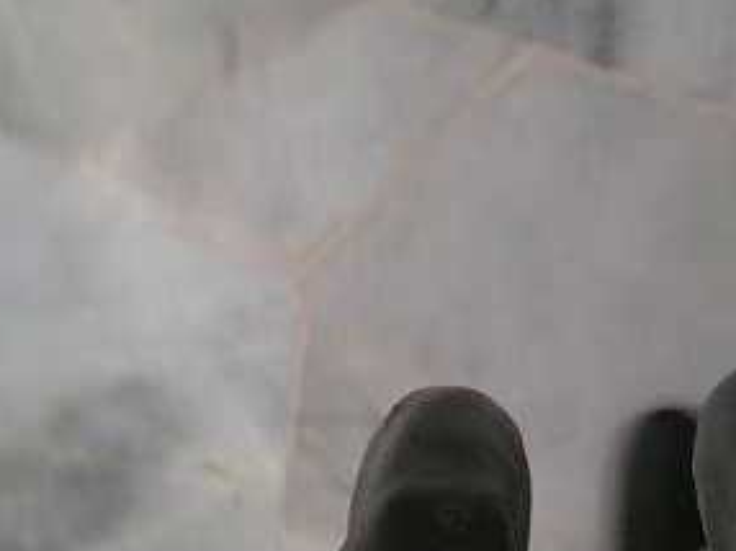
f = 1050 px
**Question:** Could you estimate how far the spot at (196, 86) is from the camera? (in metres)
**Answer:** around 0.696 metres

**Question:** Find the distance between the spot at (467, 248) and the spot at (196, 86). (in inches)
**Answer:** around 7.8 inches

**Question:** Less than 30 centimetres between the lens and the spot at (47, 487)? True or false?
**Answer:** false

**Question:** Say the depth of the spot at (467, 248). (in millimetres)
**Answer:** around 661 millimetres

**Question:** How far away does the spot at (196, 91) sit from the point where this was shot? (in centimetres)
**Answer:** around 69.6 centimetres

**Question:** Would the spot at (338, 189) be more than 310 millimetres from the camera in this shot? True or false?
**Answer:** true

